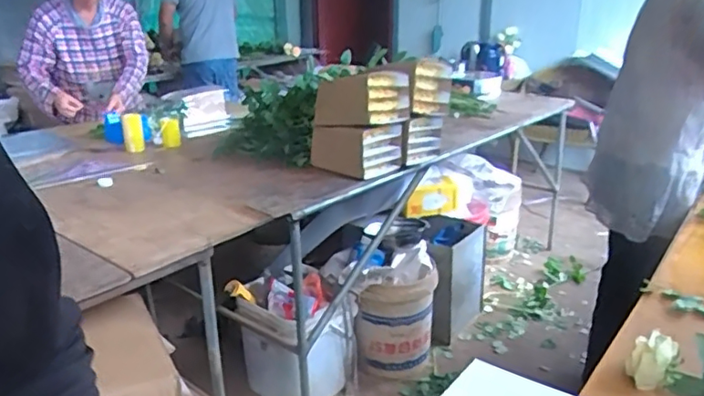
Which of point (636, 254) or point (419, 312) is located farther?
point (419, 312)

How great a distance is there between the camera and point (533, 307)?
2.290m

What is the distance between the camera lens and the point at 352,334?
178.7 centimetres

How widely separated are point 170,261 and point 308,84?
62.0 centimetres

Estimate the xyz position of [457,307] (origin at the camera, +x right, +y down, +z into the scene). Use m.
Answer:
(0.370, 0.386, 2.077)

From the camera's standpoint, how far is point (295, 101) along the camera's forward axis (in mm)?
1560

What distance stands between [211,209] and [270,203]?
0.449ft

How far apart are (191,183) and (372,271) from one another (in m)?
0.577

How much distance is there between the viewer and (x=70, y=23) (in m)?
2.017

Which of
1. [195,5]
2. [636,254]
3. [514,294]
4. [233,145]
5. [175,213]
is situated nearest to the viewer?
[175,213]

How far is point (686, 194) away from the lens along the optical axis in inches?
58.51

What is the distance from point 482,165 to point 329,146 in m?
1.148

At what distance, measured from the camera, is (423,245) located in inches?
73.77

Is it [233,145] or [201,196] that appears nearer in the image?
[201,196]

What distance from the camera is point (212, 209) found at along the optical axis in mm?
1368

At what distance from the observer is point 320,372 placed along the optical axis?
1.741 metres

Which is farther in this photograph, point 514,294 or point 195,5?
point 195,5

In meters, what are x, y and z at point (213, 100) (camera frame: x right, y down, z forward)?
(-0.513, -0.361, 2.194)

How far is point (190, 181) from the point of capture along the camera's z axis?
159.1 centimetres

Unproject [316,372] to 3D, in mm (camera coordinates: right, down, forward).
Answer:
(-103, 513, 1738)

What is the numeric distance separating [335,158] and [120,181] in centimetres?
55.8

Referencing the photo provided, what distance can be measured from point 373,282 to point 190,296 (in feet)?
2.050

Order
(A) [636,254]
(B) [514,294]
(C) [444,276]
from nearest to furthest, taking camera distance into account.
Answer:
(A) [636,254] → (C) [444,276] → (B) [514,294]
